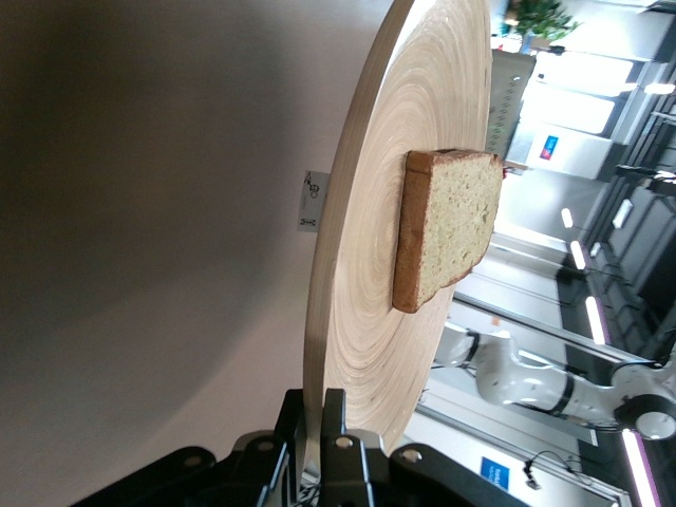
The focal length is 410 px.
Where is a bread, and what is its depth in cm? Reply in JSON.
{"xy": [451, 185], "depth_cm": 24.8}
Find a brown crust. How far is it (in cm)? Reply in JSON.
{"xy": [420, 163], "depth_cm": 23.0}
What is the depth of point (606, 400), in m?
0.987
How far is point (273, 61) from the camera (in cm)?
29.3
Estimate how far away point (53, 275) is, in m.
0.186
